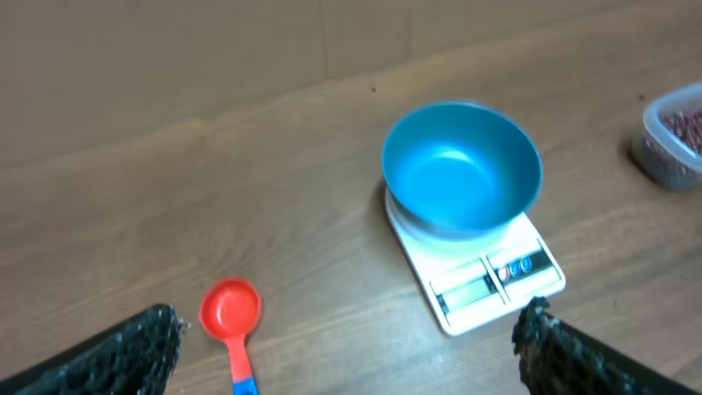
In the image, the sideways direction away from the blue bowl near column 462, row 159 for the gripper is left.
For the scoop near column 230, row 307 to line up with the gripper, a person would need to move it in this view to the right.
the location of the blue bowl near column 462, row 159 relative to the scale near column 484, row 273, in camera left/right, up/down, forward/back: 1 cm to the left, 13 cm up and 5 cm forward
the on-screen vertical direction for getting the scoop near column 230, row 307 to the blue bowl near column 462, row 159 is up
